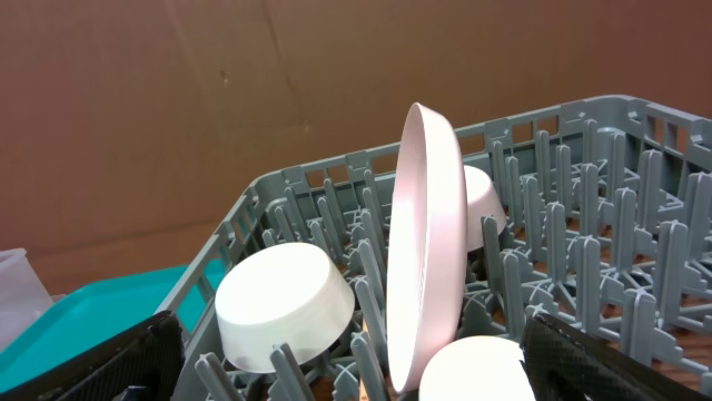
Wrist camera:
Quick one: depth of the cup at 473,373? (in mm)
146 millimetres.

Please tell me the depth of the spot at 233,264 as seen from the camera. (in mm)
392 millimetres.

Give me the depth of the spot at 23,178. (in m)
0.693 metres.

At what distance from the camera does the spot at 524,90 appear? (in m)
0.544 metres.

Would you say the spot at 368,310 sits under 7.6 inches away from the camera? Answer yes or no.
No.

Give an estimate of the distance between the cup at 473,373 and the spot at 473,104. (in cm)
48.6 centimetres.

